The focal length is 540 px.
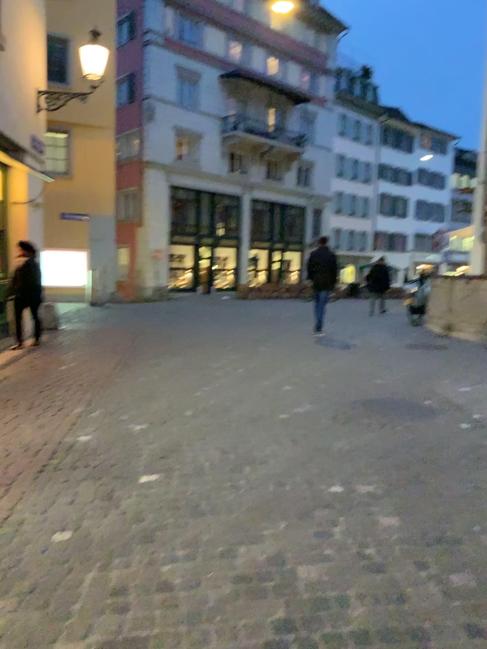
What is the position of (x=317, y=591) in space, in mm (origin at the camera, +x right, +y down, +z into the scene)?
(297, 1090, 2141)

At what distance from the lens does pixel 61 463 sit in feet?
11.7

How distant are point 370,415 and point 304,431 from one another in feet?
2.66

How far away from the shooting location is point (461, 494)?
3145 mm

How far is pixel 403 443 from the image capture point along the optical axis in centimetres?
405

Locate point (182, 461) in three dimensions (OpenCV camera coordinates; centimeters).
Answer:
(-40, 96, 357)

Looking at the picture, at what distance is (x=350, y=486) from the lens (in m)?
3.19

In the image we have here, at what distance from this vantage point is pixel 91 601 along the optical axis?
211 centimetres

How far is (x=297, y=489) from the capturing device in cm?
313

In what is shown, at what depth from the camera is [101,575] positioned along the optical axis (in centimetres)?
228

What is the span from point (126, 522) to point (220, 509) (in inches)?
19.4

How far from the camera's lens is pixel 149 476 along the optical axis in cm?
333

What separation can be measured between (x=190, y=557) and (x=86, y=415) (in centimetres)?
247

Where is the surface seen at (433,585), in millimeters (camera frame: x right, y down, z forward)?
(783, 1099, 2199)

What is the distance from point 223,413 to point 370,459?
1.46 meters

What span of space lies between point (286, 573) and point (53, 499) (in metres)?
1.48

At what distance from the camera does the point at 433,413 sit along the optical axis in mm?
4953
